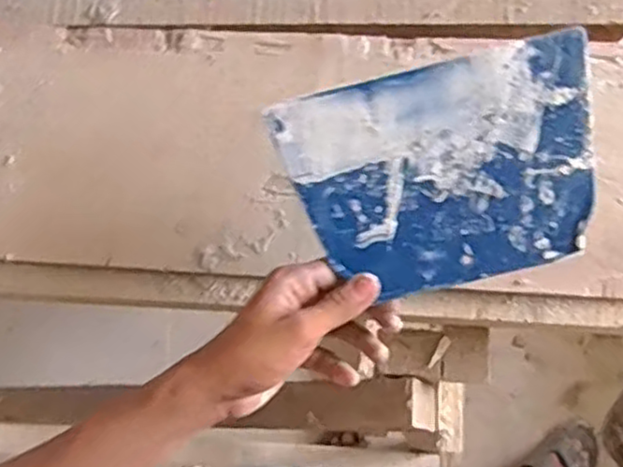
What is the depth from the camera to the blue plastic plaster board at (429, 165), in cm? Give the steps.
Opposite edges: (272, 143), (587, 59)
Actual size across the line of sight: about 21.7 cm
Apparent size = sqrt((587 - 272)^2 + (143 - 59)^2) = 326 px
Focal length: about 700 px
Distance = focal length * actual size / apparent size = 700 * 21.7 / 326 = 46.6 cm
